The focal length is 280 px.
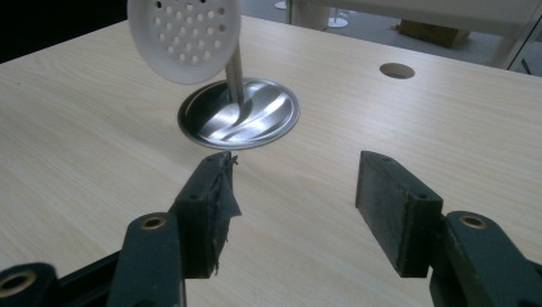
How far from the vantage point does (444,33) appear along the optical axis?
207.1 cm

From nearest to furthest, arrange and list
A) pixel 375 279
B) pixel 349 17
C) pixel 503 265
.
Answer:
pixel 503 265 → pixel 375 279 → pixel 349 17

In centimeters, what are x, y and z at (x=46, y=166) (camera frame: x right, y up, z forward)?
(-23.1, -1.3, 28.5)

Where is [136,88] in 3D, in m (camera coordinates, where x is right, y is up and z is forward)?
(-0.188, 0.092, 0.388)

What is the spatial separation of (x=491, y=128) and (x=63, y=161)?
47.7 centimetres

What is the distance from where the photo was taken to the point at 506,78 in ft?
1.300

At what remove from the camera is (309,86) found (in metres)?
0.386

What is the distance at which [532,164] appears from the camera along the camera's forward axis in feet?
0.911

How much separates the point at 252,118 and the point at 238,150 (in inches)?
2.00

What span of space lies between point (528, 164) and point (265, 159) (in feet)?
0.872

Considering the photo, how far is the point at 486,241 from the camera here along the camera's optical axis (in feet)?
0.194

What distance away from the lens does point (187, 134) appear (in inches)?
12.29

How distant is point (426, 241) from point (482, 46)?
2.660 metres

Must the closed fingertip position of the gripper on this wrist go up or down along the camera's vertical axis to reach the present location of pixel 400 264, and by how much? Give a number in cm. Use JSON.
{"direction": "down", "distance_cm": 2.2}

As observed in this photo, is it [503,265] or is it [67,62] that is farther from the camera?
[67,62]

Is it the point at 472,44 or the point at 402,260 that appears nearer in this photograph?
the point at 402,260

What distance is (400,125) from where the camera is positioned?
324mm

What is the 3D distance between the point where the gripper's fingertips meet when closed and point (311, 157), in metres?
0.180

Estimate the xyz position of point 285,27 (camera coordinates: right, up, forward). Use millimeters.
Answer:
(31, 244, 534)

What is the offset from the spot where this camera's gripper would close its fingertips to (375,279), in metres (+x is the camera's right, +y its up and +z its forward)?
(0.068, -0.083, 0.089)

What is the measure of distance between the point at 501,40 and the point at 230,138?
209.8cm

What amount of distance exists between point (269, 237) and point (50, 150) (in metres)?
0.263

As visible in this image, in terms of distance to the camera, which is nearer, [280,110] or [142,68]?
[280,110]

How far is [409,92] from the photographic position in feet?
1.225

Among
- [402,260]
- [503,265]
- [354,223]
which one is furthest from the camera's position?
[354,223]

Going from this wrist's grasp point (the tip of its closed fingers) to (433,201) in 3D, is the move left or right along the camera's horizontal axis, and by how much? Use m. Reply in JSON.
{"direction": "right", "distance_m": 0.031}

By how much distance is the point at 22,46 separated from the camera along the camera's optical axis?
64.7 centimetres
